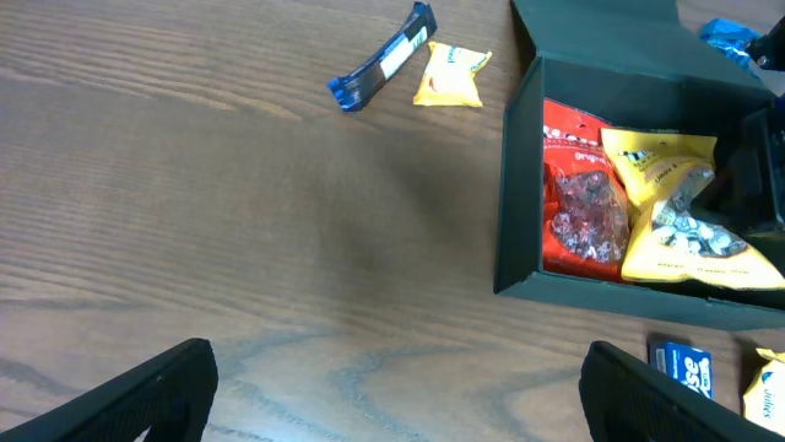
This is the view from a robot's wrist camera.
> what's the in-plane offset to the dark blue snack packet at pixel (352, 87) from the tool tip's line
Round it.
Left 4cm; up 2cm.
> Aligning with the yellow bag at pixel (448, 90). Lateral correction? Vertical correction? Round it.
Right 5cm; up 2cm.
> Measure the sideways offset of the red bag at pixel (586, 225) from the jaws. Round it.
Right 15cm.
